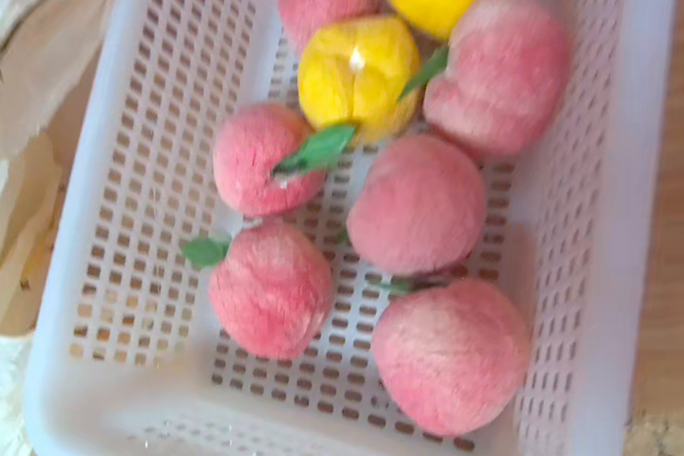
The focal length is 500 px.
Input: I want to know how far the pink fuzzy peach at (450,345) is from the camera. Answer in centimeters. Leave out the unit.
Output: 20.8
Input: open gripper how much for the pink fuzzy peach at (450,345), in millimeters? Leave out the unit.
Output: 65
